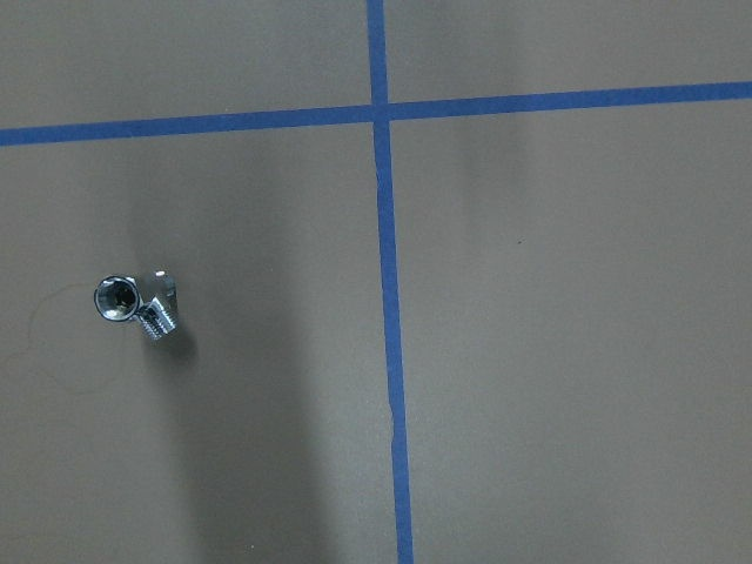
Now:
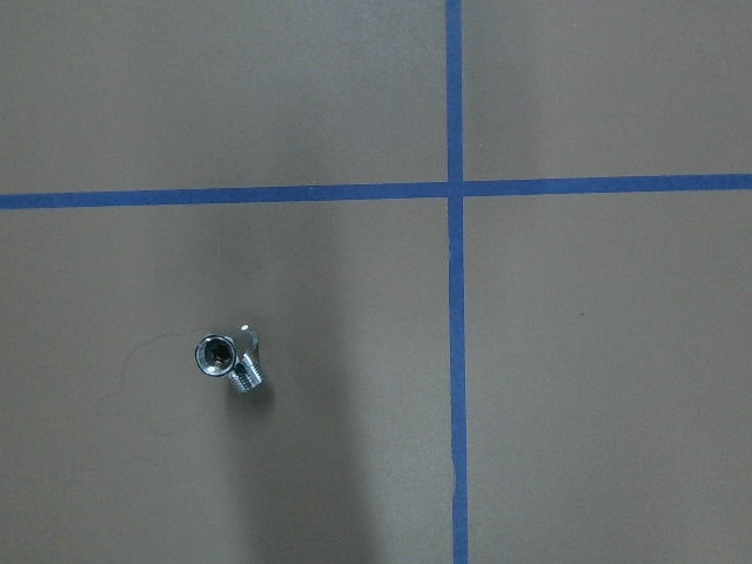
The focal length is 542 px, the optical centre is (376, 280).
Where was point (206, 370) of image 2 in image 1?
[106, 315]
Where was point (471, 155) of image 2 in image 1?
[396, 75]
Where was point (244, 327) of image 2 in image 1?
[160, 272]
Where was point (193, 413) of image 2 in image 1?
[109, 367]
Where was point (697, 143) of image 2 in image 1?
[636, 55]
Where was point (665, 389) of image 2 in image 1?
[609, 319]
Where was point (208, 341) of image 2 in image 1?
[109, 283]
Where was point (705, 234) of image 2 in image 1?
[647, 153]
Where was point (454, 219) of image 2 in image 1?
[380, 145]
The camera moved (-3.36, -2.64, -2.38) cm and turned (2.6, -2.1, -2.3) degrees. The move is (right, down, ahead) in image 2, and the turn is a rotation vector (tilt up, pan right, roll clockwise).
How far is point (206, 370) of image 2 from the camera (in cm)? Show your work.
Match in image 1: (106, 315)
Lens distortion: small
Without the rotation = (106, 315) rotated by (-2.6, 2.1, 2.3) degrees = (128, 329)
Parallax in x = 128 - 206 = -78 px
Pixels from centre = 128 - 376 = -248 px
Depth = (focal length × move right - pixels from centre × move ahead) / parallax = (542 × (-3.36) - (-248) × (-2.38)) / (-78) = (-1821.12 - 590.24) / (-78) = -2411.36 / (-78) = 30.9 cm
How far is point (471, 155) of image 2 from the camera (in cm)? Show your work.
Match in image 1: (396, 75)
Lens distortion: small
Without the rotation = (396, 75) rotated by (-2.6, 2.1, 2.3) degrees = (423, 104)
Parallax in y = 104 - 155 = -51 px
Pixels from centre = 104 - 280 = -176 px
Depth = (focal length × move down - pixels from centre × move ahead) / parallax = (542 × (-2.64) - (-176) × (-2.38)) / (-51) = (-1430.88 - 418.88) / (-51) = -1849.76 / (-51) = 36.3 cm
